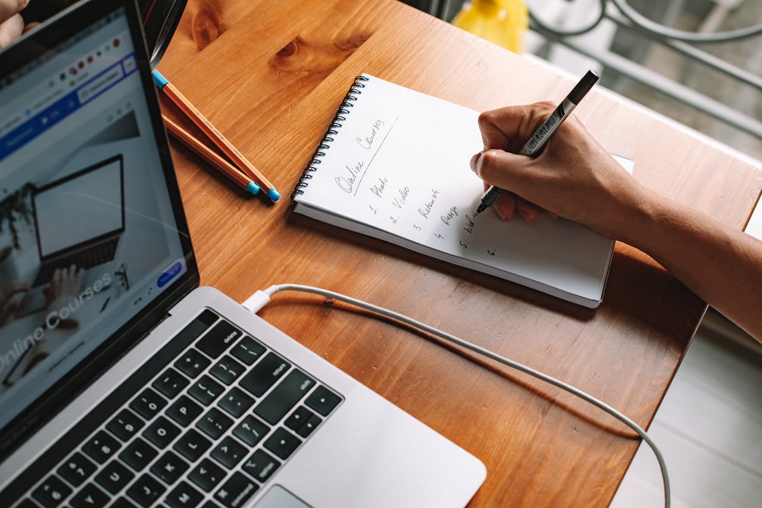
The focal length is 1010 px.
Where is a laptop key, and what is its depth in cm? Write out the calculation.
Pixel: (284, 396)
Opposite edges: (261, 418), (307, 375)
Size in the image = √((307 - 261)² + (418 - 375)²) = 63 px
Physical size ≈ 3.6 cm
Depth = focal length · physical size / size in the image = 1010 · 3.6 / 63 = 57.7 cm
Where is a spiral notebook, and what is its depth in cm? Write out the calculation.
Pixel: (437, 193)
Opposite edges: (325, 133), (604, 284)
Size in the image = √((604 - 325)² + (284 - 133)²) = 317 px
Physical size ≈ 21.8 cm
Depth = focal length · physical size / size in the image = 1010 · 21.8 / 317 = 69.5 cm
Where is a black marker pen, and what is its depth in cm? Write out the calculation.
Pixel: (546, 131)
Opposite edges: (474, 215), (595, 72)
Size in the image = √((595 - 474)² + (215 - 72)²) = 187 px
Physical size ≈ 12.4 cm
Depth = focal length · physical size / size in the image = 1010 · 12.4 / 187 = 67.0 cm
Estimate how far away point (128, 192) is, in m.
0.548
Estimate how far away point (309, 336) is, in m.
0.635
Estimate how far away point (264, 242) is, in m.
0.671
